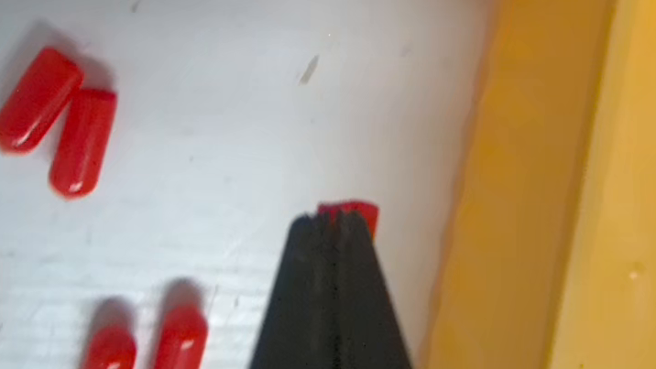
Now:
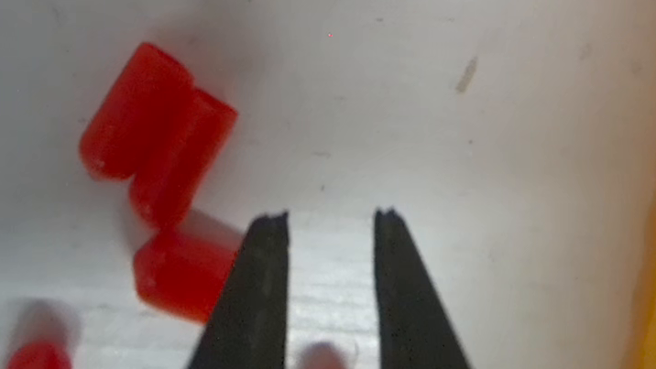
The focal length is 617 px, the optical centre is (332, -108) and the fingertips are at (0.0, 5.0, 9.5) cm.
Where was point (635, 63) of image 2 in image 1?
[445, 59]
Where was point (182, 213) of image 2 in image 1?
[74, 178]
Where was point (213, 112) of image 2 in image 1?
[101, 100]
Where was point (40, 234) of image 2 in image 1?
out of view
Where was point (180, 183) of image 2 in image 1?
[72, 155]
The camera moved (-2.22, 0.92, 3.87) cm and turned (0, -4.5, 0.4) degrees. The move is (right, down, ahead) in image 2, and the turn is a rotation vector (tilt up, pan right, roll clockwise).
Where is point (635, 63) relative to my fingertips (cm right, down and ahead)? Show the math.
In image 1: (445, 59)
Lens distortion: small
With the camera's turn undone = (445, 59) rotated by (0, 4.5, -0.4) degrees = (497, 61)
Shift in x = 497 − 635 = -138 px
Pixels from centre = 497 − 332 = 165 px
Depth = (focal length × move right − pixels from centre × move ahead) ÷ shift = (617 × (-2.22) − 165 × 3.87) ÷ (-138) = (-1369.74 − 638.55) ÷ (-138) = -2008.29 ÷ (-138) = 14.6 cm
Right of the camera ≈ 7.2 cm
Down from the camera ≈ 3.8 cm
From the fingertips = (right, down, depth) − fingertips = (7.2, 3.8, 14.6) − (0.0, 5.0, 9.5) = (7.2, -1.2, 5.1) cm
Between the fingers? no
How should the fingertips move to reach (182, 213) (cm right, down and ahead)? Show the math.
In image 1: (74, 178)
Lens distortion: small
With the camera's turn undone = (74, 178) rotated by (0, 4.5, -0.4) degrees = (131, 171)
Shift in x = 131 − 182 = -51 px
Pixels from centre = 131 − 332 = -201 px
Depth = (focal length × move right − pixels from centre × move ahead) ÷ shift = (617 × (-2.22) − (-201) × 3.87) ÷ (-51) = (-1369.74 − (-777.87)) ÷ (-51) = -591.87 ÷ (-51) = 11.6 cm
Right of the camera ≈ -2.8 cm
Down from the camera ≈ 5.7 cm
From the fingertips = (right, down, depth) − fingertips = (-2.8, 5.7, 11.6) − (0.0, 5.0, 9.5) = (-2.8, 0.7, 2.1) cm
Between the fingers? no
